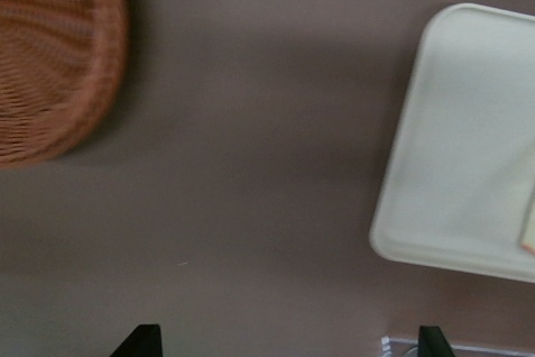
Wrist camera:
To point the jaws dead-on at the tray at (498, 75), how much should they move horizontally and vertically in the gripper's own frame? right: 16.9 cm; up: 11.6 cm
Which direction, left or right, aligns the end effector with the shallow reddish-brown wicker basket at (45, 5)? left
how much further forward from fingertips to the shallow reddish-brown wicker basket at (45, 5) 23.4 cm
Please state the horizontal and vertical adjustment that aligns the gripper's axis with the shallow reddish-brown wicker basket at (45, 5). left: 22.3 cm; up: 17.3 cm
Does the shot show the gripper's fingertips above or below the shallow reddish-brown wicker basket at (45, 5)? below
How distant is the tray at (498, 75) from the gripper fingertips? 32.2 cm
